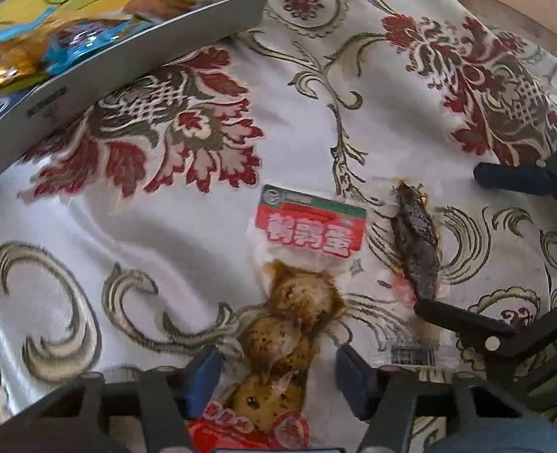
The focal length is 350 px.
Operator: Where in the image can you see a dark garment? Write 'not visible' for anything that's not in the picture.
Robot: not visible
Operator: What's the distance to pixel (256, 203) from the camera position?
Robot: 18.4 centimetres
